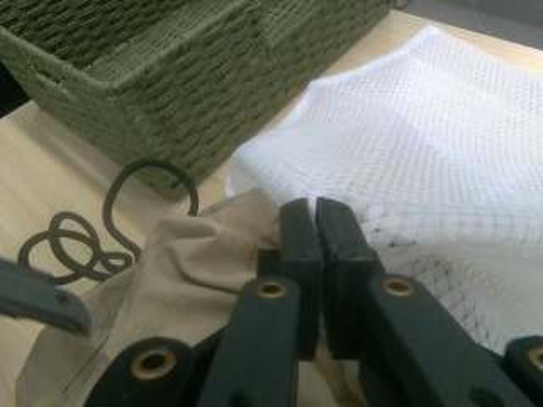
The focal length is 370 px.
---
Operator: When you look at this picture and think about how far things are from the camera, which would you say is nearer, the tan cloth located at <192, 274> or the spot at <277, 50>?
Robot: The tan cloth located at <192, 274>.
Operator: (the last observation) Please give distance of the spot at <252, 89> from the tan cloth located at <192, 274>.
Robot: 241 millimeters.
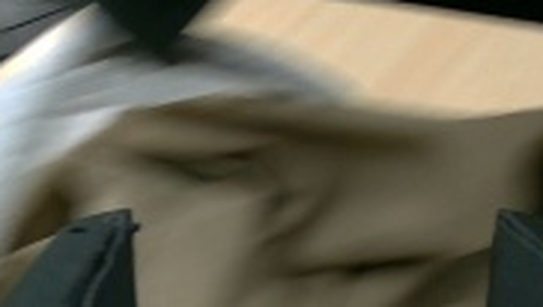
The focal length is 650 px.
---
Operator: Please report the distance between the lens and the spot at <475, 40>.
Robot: 443 millimeters.
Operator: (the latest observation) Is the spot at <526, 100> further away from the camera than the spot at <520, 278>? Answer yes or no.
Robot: Yes.
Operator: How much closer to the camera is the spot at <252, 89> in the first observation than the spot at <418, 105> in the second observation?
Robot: 66 millimeters.
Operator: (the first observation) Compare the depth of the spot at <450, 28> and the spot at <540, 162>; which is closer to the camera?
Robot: The spot at <540, 162>.
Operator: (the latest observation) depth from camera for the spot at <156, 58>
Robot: 124 millimeters.
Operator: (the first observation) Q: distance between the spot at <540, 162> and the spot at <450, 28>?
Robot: 211 millimeters.
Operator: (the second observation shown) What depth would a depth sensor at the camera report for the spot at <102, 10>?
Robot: 120 millimeters.
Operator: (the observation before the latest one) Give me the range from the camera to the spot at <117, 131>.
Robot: 289 millimeters.
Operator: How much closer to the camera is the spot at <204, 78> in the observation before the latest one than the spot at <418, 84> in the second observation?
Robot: 130 millimeters.
